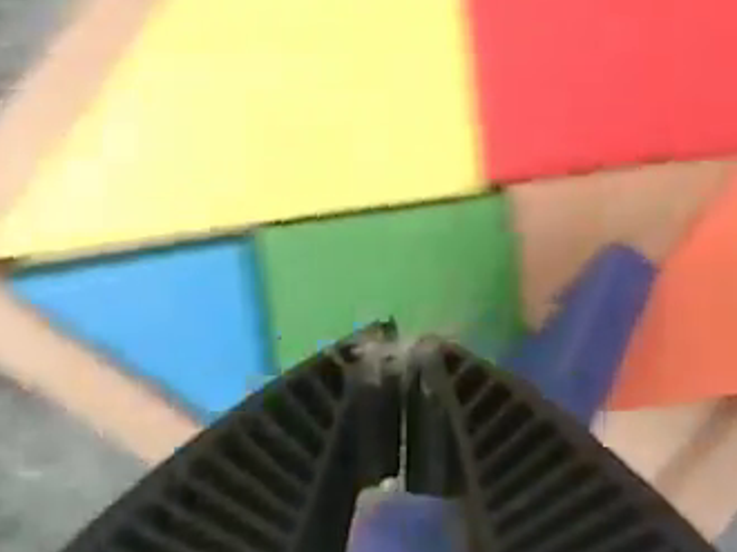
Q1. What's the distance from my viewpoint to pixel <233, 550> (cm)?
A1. The depth is 9.2 cm.

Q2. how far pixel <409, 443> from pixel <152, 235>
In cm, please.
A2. Just about 5.0 cm.

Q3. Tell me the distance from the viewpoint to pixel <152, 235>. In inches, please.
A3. About 5.7 in.

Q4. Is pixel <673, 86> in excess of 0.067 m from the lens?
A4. yes

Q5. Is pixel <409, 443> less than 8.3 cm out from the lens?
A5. no

